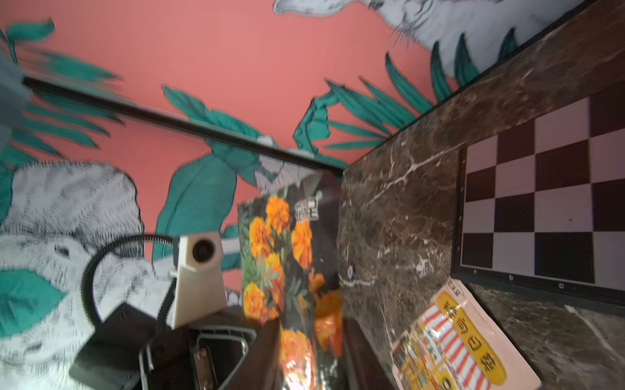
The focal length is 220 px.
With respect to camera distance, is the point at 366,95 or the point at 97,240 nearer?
the point at 366,95

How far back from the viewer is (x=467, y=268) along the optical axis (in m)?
0.224

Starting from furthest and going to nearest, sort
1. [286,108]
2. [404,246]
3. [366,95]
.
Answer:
[286,108]
[366,95]
[404,246]

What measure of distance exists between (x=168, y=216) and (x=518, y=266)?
748 mm

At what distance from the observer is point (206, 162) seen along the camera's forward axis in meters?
0.691

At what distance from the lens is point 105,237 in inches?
23.47

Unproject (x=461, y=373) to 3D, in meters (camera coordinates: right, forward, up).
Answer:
(0.164, 0.236, -0.174)

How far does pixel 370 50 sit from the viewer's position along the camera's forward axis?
0.322m

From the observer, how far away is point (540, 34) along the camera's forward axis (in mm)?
240

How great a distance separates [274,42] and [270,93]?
12.6cm

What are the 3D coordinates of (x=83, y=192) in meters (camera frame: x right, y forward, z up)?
(-0.617, 0.595, 0.021)

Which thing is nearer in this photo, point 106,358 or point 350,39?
point 106,358

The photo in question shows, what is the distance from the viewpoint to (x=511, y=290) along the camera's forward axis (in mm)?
183

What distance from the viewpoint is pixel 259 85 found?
17.87 inches

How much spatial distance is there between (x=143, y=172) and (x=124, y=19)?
388 millimetres

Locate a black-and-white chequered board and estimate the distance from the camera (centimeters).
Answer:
(541, 209), 17.4 centimeters

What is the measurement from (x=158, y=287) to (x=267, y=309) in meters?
0.641

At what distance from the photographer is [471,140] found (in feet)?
0.923
